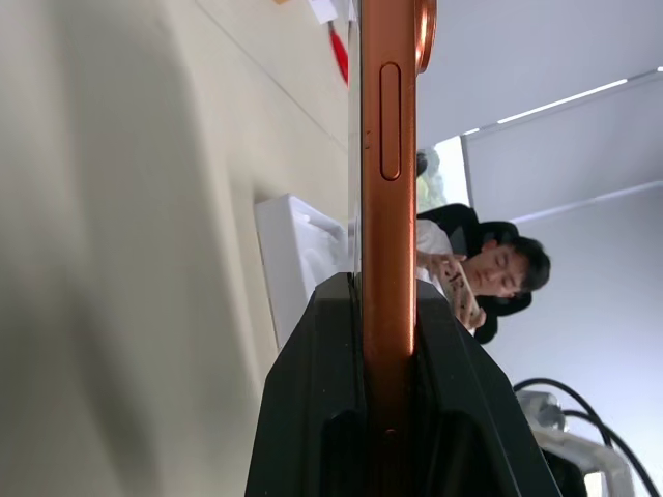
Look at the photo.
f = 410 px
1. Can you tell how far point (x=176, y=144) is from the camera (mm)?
169 millimetres.
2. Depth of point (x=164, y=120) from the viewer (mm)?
166 millimetres.
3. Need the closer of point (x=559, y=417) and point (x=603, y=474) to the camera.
Point (x=603, y=474).
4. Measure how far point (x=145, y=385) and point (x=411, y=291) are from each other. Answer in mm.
94 millimetres.
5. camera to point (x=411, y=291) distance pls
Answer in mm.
66 millimetres.
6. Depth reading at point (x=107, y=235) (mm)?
122 millimetres.
